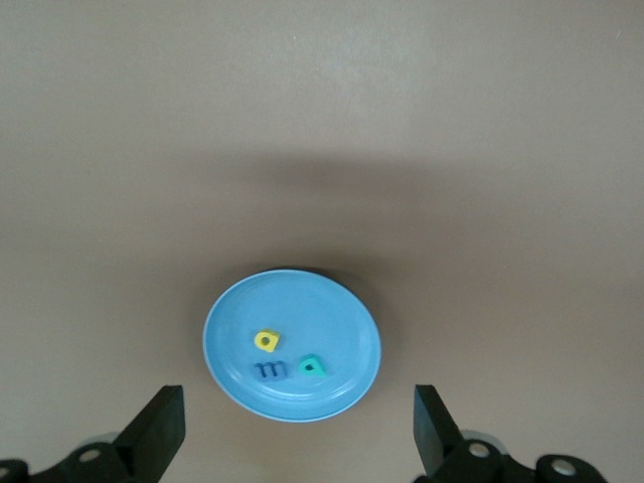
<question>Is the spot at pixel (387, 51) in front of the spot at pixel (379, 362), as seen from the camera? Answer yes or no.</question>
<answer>Yes.</answer>
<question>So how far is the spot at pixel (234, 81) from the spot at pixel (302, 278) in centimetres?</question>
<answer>20.8 cm.</answer>
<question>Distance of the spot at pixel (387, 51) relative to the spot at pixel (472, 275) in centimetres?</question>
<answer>23.9 cm.</answer>
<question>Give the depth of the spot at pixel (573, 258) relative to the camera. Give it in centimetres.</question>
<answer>40.3 cm.</answer>
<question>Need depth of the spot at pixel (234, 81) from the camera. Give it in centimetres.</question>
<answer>36.7 cm.</answer>
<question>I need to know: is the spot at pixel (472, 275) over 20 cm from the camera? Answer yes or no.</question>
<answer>Yes.</answer>
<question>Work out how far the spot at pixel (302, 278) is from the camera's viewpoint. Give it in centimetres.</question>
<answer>42.3 cm.</answer>
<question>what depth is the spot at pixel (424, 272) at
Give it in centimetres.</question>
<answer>41.8 cm.</answer>
